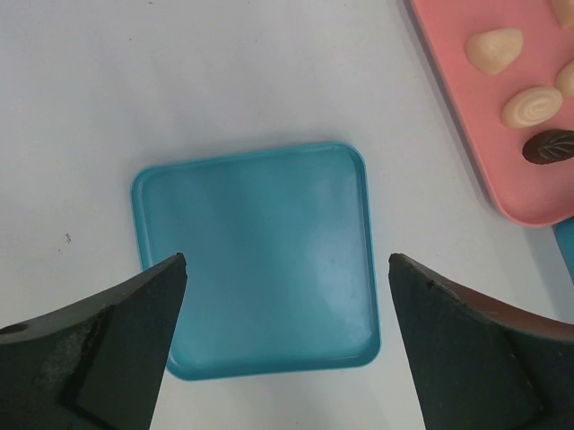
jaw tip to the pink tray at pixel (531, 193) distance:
22.2 cm.
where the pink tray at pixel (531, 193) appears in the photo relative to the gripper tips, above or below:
Above.
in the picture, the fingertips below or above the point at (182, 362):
Above.
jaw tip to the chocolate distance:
22.0 cm.
